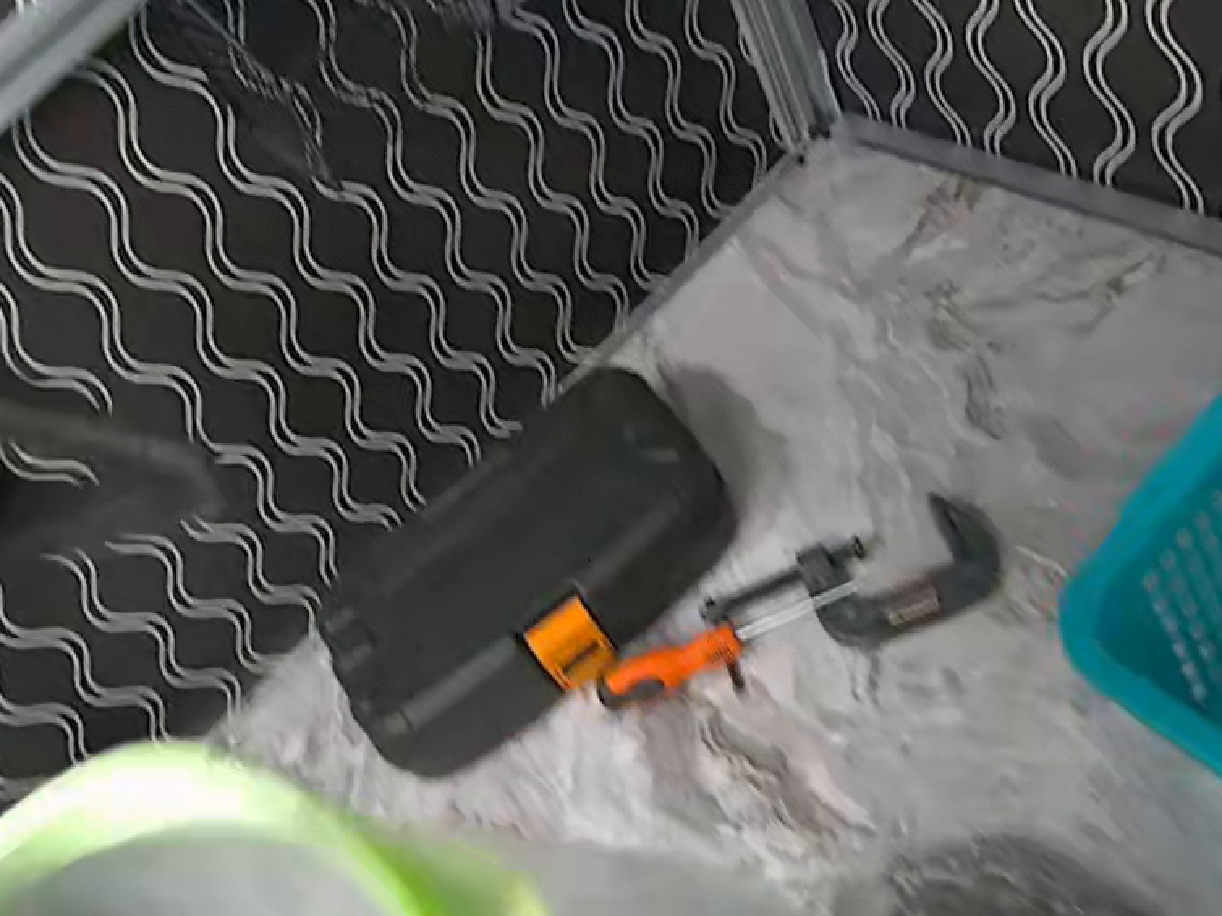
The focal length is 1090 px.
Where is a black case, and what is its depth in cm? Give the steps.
Location: (601, 508)
Edge pixels: (354, 710), (697, 440)
Apparent size = √((697 − 354)² + (710 − 440)²) = 437 px
Physical size ≈ 24.3 cm
Depth = focal length × physical size ÷ apparent size = 1090 × 24.3 ÷ 437 = 60.6 cm
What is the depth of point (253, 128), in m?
0.675
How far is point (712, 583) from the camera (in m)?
0.640
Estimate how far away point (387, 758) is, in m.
0.623
